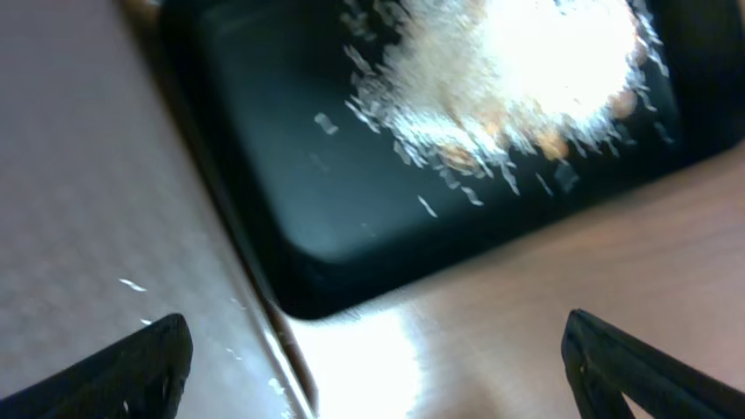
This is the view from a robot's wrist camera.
Q: Distance of the black tray at (340, 238) from the gripper fingertips in m?
A: 0.138 metres
